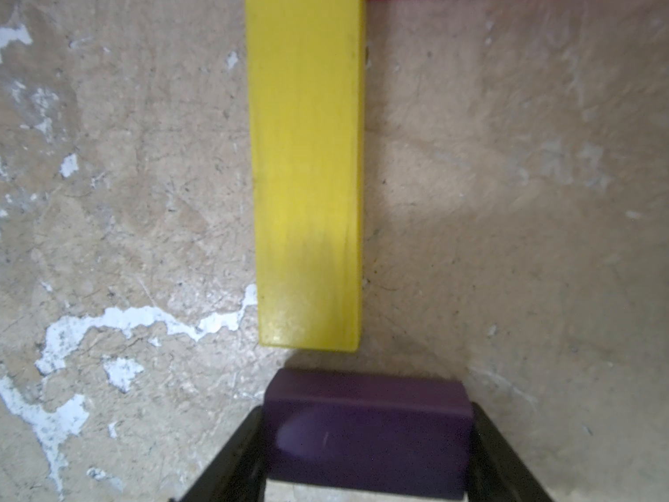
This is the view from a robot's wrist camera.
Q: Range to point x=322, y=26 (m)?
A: Approximately 0.072 m.
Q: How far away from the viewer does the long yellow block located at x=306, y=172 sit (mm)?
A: Approximately 78 mm.
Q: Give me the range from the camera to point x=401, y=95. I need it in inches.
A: Approximately 3.3 in.
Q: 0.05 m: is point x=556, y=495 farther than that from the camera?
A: Yes.
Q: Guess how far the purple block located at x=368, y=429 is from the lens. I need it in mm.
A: Approximately 83 mm.
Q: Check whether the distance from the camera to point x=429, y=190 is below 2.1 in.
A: No.
